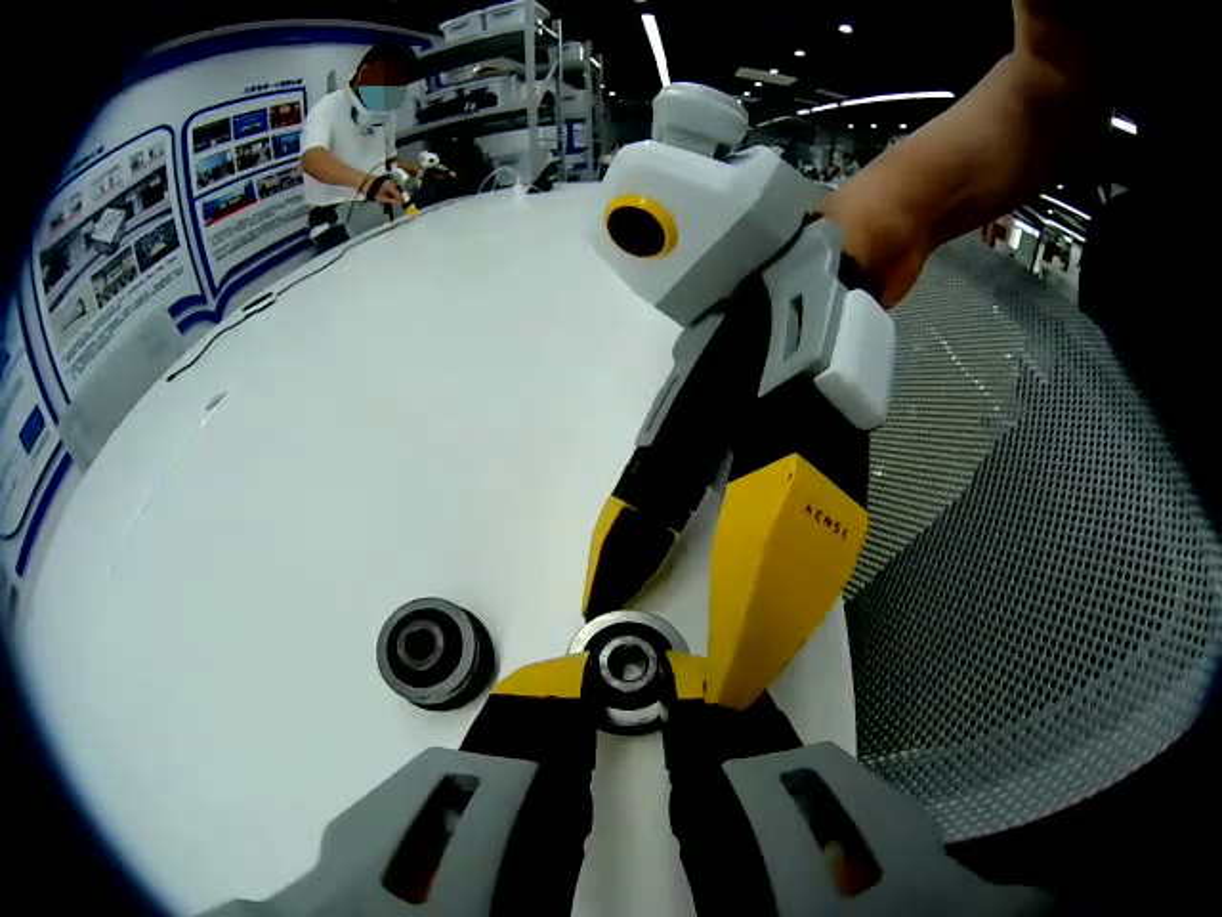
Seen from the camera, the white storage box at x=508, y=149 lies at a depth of 184.1 cm.
